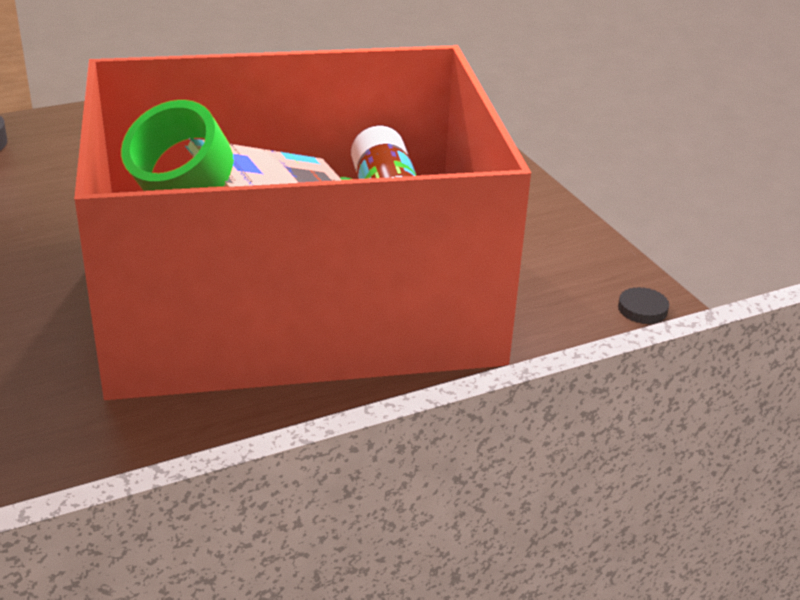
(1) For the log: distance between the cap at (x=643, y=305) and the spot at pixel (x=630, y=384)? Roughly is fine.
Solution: Somewhere around 386 millimetres.
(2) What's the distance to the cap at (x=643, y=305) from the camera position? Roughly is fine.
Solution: Roughly 1222 millimetres from the viewpoint.
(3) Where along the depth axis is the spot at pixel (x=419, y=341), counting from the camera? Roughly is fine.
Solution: 1108 millimetres, roughly.
